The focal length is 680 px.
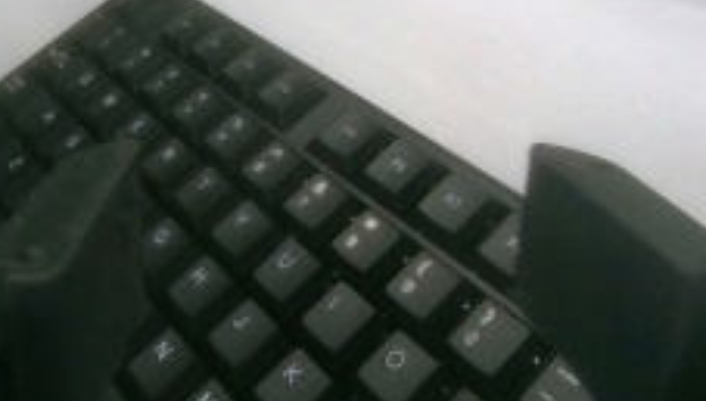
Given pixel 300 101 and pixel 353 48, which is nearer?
pixel 300 101

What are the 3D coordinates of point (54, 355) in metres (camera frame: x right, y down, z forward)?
(-0.030, 0.015, 0.065)

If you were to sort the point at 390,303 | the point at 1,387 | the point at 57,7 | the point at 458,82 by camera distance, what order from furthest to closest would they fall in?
the point at 57,7 > the point at 458,82 > the point at 390,303 > the point at 1,387

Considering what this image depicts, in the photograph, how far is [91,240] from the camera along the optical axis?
0.073 m

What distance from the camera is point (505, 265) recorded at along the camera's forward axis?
0.162 m

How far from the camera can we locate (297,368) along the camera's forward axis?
15.8cm

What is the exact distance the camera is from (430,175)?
0.601ft

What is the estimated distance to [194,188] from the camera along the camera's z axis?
0.193 metres

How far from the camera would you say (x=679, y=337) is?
0.228ft

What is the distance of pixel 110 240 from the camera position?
0.079 m

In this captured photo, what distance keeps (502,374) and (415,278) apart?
29 millimetres

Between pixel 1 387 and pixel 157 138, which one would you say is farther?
pixel 157 138

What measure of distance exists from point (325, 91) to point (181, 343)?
8.7 centimetres

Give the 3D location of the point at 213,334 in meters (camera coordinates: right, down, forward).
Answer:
(-0.035, 0.033, 0.166)

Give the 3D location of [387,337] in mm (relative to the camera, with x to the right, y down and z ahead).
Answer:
(7, 31, 161)

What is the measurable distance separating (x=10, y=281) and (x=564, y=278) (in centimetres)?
6.5

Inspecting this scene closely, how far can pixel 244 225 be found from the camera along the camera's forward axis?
0.183 m

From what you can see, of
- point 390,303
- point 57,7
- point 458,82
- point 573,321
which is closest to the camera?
point 573,321

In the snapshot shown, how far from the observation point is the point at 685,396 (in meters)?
0.073

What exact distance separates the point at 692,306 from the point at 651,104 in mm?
160

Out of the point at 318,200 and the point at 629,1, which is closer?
the point at 318,200

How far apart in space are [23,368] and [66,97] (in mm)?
186

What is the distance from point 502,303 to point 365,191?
4.7 cm
